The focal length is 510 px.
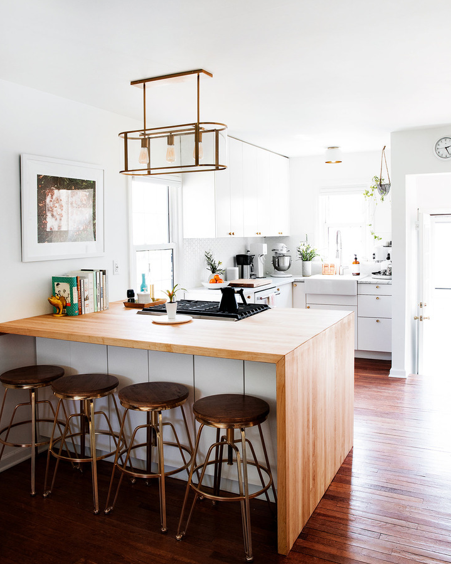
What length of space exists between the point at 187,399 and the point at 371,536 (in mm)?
1176

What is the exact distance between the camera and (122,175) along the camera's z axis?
4.26 meters

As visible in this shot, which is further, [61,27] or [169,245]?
[169,245]

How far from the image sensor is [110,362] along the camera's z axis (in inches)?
127

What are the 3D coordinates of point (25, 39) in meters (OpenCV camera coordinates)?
(-1.01, -1.22, 2.55)

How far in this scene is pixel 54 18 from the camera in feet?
7.62

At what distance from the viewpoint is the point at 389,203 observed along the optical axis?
6.45 meters

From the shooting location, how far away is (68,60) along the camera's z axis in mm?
2869

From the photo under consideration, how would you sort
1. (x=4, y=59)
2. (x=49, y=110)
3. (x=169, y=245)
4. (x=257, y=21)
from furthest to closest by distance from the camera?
(x=169, y=245), (x=49, y=110), (x=4, y=59), (x=257, y=21)

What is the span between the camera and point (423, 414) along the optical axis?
4.15 m

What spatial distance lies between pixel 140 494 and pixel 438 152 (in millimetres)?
4010

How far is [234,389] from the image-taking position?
2.77 meters

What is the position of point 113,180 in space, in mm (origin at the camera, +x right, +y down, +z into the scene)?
(-911, -824, 4142)

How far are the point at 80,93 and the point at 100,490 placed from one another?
2602 millimetres

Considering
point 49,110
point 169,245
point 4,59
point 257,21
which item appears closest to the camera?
point 257,21

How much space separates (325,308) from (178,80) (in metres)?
3.72

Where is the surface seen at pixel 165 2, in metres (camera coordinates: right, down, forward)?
(-0.26, -1.19, 2.16)

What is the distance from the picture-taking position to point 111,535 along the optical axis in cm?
252

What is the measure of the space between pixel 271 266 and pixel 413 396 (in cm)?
304

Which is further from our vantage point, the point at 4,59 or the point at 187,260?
the point at 187,260

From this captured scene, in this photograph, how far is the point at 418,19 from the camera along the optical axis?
2408 millimetres

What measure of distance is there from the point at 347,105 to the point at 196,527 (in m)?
3.21

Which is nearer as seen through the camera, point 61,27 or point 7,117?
point 61,27
